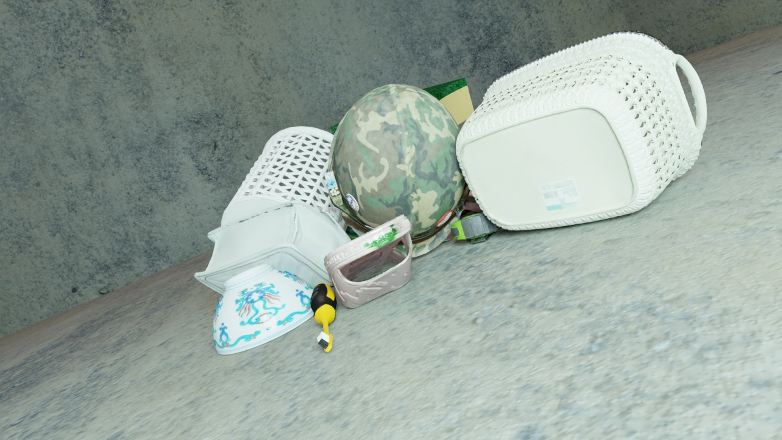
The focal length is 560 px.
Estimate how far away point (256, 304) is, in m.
0.673
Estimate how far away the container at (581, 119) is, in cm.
62.3
